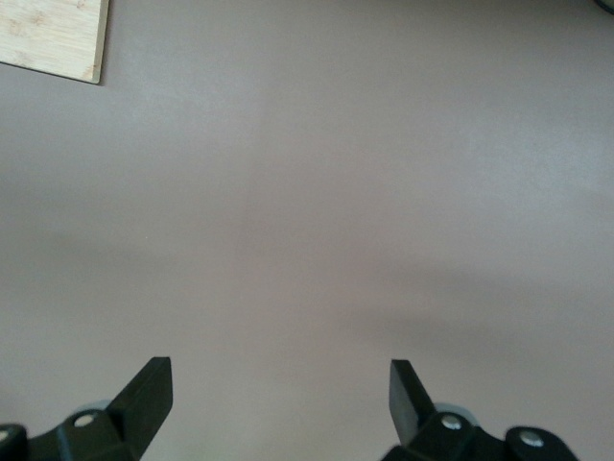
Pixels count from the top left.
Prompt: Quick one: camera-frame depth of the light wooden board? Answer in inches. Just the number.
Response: 19.7

